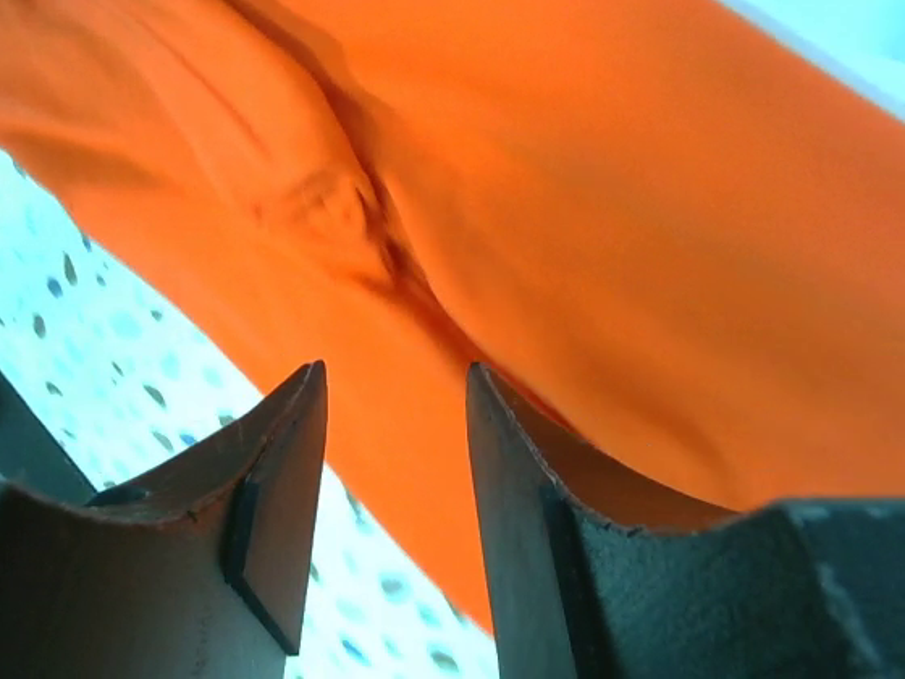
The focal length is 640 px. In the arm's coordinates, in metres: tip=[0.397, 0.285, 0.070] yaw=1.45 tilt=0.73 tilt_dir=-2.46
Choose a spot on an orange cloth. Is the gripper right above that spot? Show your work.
Orange cloth: at (404, 144)
Where the gripper would land: (494, 303)
Gap right in the picture ≈ -0.029 m
Gap up in the picture ≈ 0.045 m
Picture right, in the arm's axes = (cos(yaw), sin(yaw)) = (cos(1.45), sin(1.45)) = (0.121, 0.993)
Picture up, in the arm's axes = (-sin(yaw), cos(yaw)) = (-0.993, 0.121)
Move = gap right * picture right + gap up * picture up = -0.029 * (0.121, 0.993) + 0.045 * (-0.993, 0.121) = (-0.048, -0.023) m
Target = tip + move = (0.397, 0.285) + (-0.048, -0.023) = (0.349, 0.262) m
Length of the move = sqrt((-0.048)^2 + (-0.023)^2) = 0.053 m
Lined up (within 0.02 m)? 0.053 >= 0.02, so no
